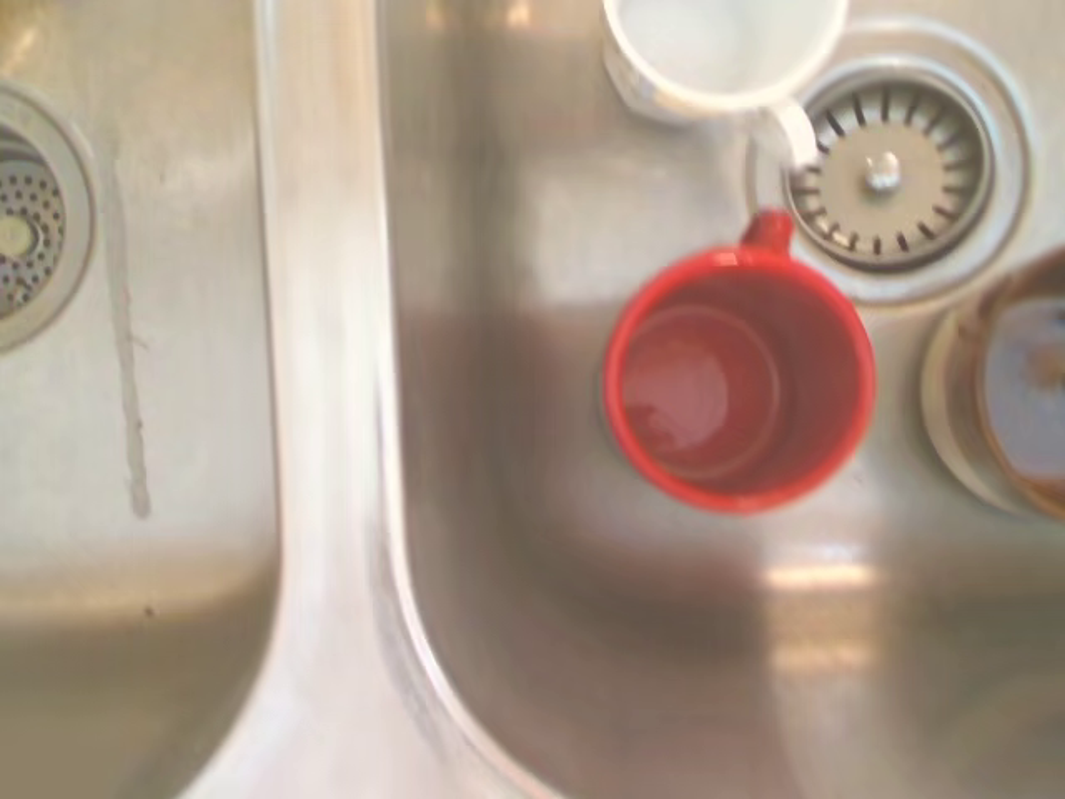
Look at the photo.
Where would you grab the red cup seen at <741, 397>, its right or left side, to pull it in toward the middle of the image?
left

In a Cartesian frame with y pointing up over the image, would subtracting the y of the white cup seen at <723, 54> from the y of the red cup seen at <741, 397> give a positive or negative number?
negative

